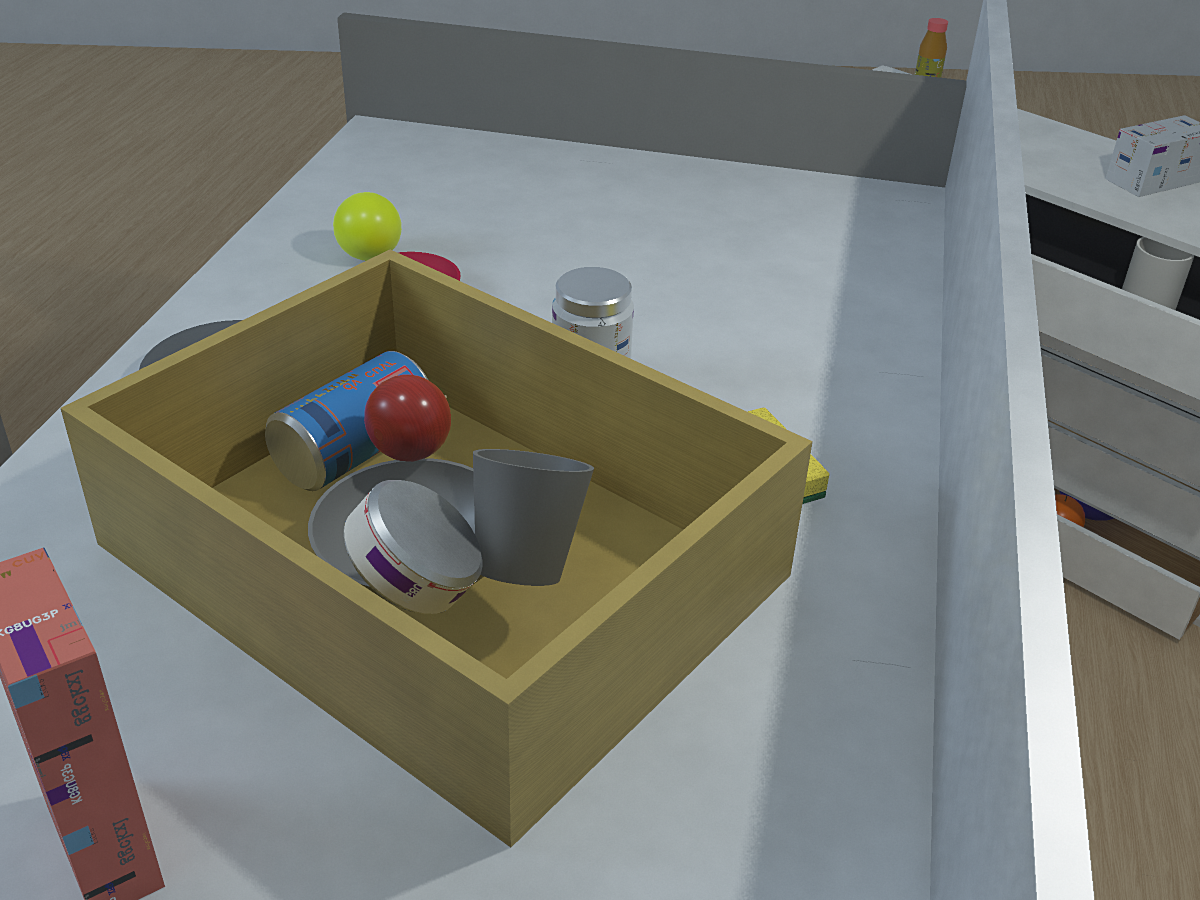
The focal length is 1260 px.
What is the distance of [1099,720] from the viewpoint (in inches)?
68.76

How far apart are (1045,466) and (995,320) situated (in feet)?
0.61

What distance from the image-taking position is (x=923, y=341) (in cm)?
117.1

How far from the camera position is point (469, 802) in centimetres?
72.4

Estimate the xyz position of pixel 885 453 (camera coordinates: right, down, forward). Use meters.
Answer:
(0.233, 0.003, 1.030)

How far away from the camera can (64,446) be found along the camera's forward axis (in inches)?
39.49

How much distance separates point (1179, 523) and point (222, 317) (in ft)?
4.55

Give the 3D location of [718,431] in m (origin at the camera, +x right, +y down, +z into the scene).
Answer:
(0.082, -0.013, 0.870)

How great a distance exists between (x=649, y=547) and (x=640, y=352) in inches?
10.61

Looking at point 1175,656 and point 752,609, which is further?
point 1175,656

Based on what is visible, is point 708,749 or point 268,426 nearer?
point 708,749

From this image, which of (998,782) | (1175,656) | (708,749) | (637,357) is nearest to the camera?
(998,782)

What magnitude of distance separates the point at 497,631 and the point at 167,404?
0.941 feet

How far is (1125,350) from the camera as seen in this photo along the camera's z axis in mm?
1614

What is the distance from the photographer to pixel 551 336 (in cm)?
93.5

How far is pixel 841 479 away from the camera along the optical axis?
100.0cm

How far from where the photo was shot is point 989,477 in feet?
2.41
